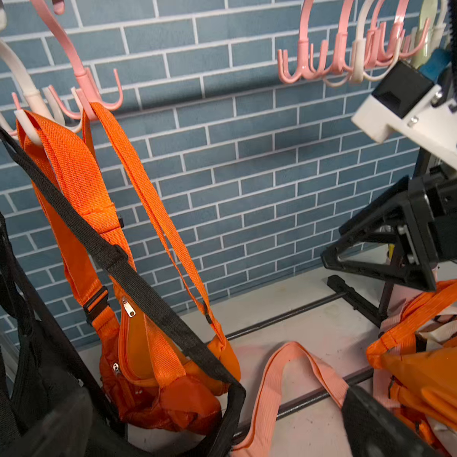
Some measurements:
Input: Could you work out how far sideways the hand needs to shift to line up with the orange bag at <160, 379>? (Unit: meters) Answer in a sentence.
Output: To line the gripper up with the orange bag at <160, 379>, it needs to move 0.070 m to the left.
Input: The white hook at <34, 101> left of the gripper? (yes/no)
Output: yes
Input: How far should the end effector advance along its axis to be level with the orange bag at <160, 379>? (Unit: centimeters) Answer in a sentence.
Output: The axial distance from the jaws to the orange bag at <160, 379> is 15.4 cm.
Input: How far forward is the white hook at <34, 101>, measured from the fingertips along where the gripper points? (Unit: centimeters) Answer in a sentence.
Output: Looking down the gripper's axis, the fingertips are behind the white hook at <34, 101> by 21.6 cm.
